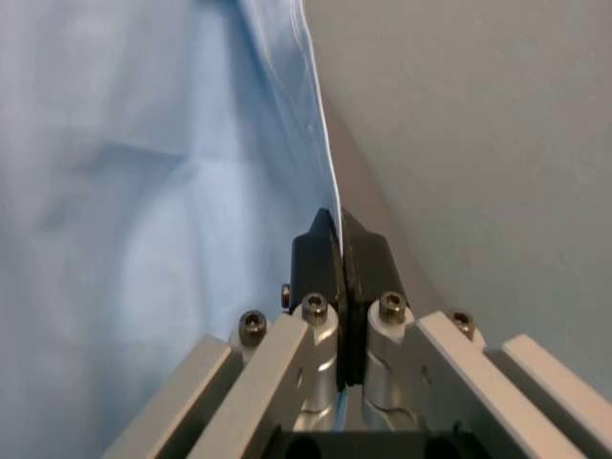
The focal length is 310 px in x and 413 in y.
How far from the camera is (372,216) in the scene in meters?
0.41

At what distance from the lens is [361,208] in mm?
414

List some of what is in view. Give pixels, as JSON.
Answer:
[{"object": "shirt", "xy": [142, 191]}]
